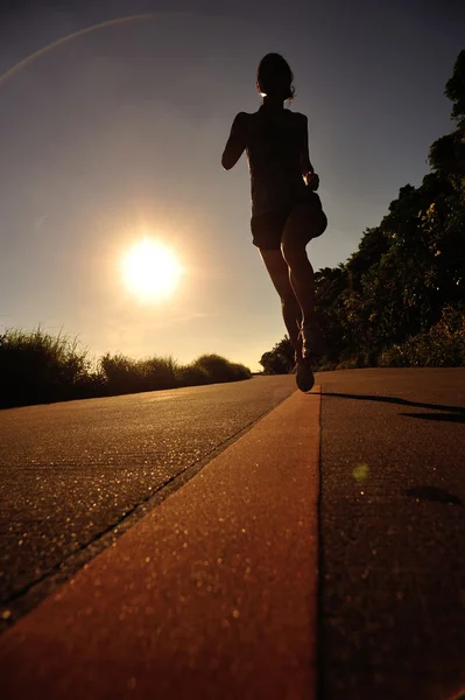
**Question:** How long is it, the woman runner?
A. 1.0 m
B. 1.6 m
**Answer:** B. 1.6 m

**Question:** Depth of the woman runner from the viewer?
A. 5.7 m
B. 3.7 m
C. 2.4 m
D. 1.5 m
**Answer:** C. 2.4 m

